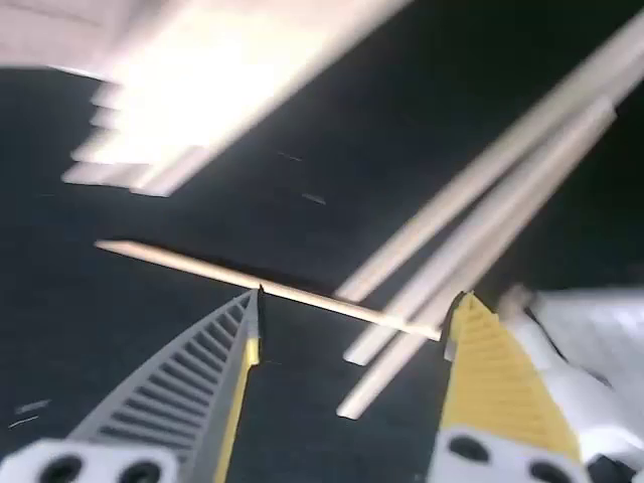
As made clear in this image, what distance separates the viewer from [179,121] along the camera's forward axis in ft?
0.79

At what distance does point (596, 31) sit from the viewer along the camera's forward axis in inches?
7.58

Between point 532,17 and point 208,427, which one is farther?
point 532,17

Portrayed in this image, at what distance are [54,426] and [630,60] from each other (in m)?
0.39

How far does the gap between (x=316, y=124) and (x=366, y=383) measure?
14.4 centimetres

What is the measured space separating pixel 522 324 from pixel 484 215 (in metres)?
0.06

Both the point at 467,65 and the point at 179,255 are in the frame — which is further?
the point at 179,255

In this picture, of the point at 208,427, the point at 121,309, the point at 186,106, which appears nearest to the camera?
the point at 208,427

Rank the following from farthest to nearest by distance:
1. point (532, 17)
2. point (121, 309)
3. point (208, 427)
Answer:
point (121, 309) → point (532, 17) → point (208, 427)

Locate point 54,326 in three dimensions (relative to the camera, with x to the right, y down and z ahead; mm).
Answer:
(-163, 58, 294)

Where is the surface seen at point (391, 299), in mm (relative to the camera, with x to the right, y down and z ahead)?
(43, 34, 241)

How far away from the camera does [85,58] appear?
244 mm

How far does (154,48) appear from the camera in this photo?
234 mm

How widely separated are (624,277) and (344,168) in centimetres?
14.2

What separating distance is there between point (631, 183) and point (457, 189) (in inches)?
2.92

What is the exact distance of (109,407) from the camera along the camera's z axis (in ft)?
0.28

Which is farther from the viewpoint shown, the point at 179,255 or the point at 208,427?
the point at 179,255

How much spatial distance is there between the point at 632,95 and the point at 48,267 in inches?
12.66

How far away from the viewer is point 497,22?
20.0 cm

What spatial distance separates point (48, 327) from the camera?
0.30m

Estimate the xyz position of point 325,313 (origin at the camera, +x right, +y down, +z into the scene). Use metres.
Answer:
(0.008, 0.043, 0.250)

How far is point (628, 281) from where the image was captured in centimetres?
21.7

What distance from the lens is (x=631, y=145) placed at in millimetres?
201
